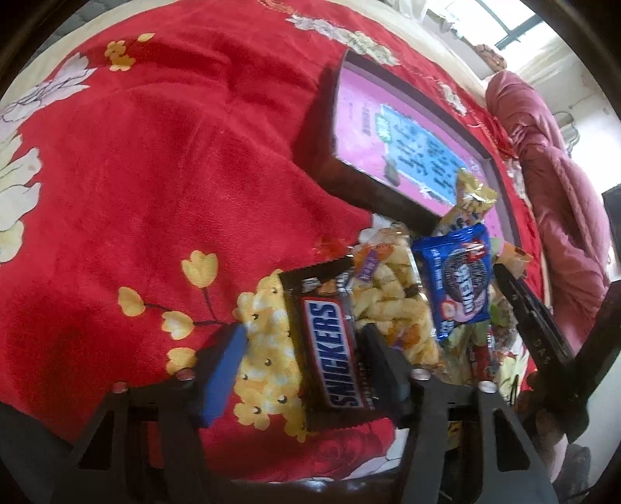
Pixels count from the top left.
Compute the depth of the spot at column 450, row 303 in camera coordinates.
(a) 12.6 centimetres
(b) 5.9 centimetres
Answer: (a)
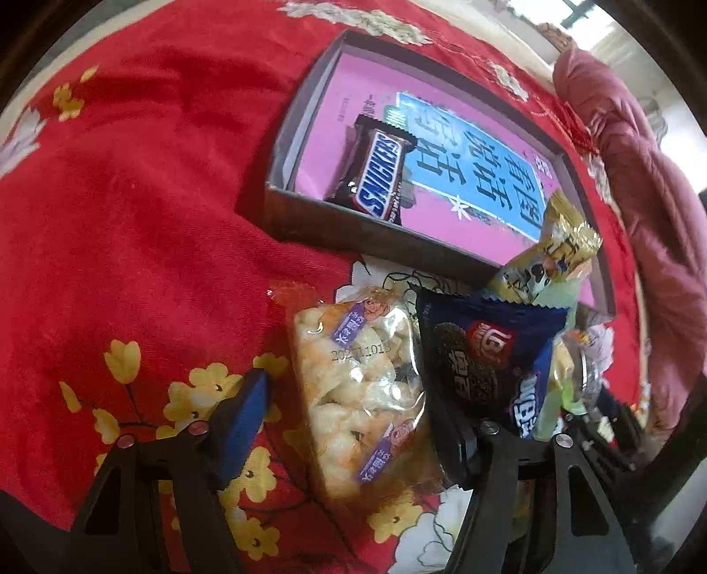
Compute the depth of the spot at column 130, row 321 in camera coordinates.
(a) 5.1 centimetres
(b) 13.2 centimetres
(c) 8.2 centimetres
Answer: (c)
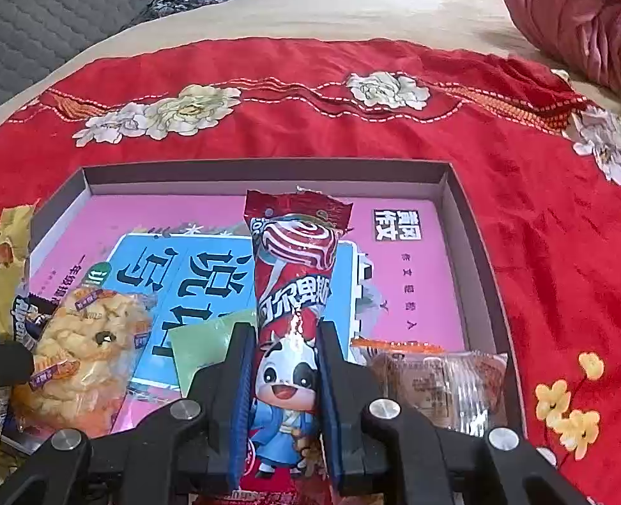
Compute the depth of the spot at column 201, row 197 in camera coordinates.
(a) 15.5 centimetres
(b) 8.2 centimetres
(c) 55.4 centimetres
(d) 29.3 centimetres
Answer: (d)
